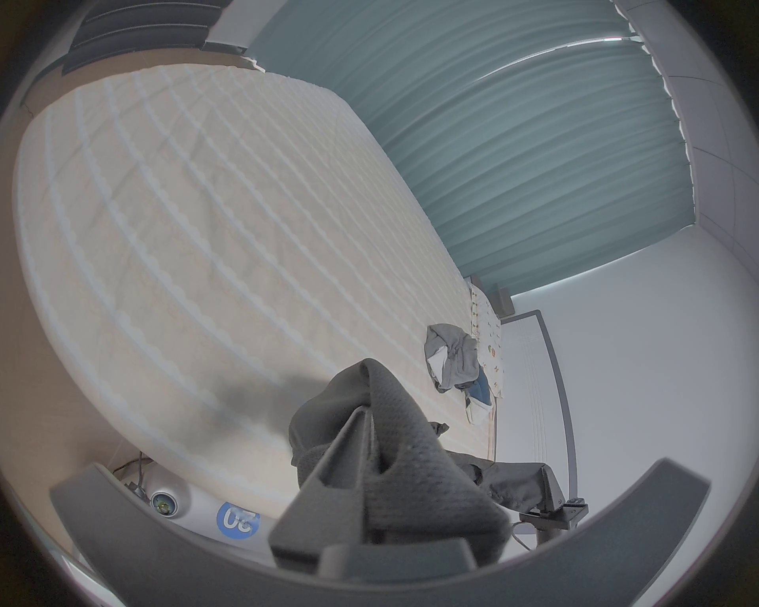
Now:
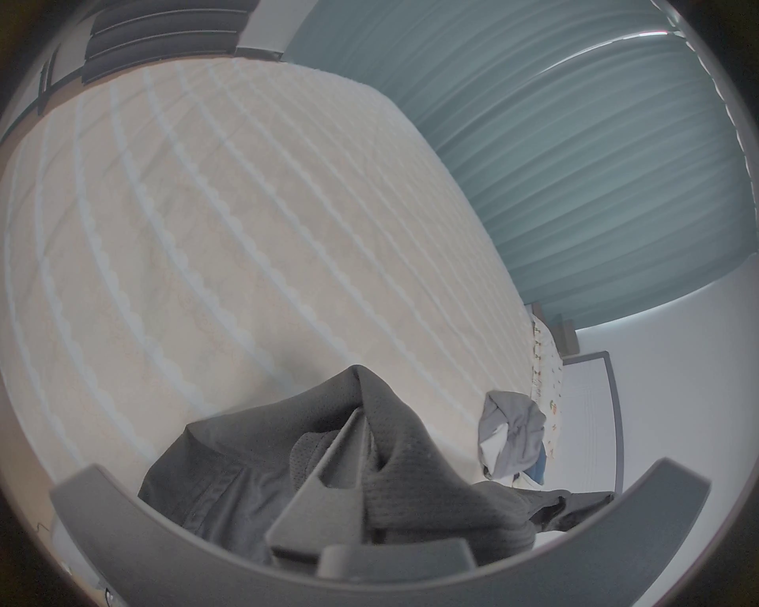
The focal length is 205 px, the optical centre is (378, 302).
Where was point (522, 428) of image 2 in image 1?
[459, 350]
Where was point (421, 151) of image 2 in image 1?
[371, 147]
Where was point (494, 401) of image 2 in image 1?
[434, 330]
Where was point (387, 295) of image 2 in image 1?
[350, 246]
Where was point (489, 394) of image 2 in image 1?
[430, 326]
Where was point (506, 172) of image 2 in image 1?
[443, 164]
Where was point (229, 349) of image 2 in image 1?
[264, 264]
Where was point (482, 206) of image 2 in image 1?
[423, 193]
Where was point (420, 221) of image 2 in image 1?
[370, 202]
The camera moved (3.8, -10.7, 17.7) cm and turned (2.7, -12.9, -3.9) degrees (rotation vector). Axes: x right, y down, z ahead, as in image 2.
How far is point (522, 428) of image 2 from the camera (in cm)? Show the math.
Same point in image 1: (459, 350)
Lens distortion: too large to triangulate
Estimated depth ≈ 39.8 cm
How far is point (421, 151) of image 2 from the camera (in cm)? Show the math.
Same point in image 1: (371, 147)
Lens distortion: too large to triangulate
Estimated depth ≈ 74.1 cm
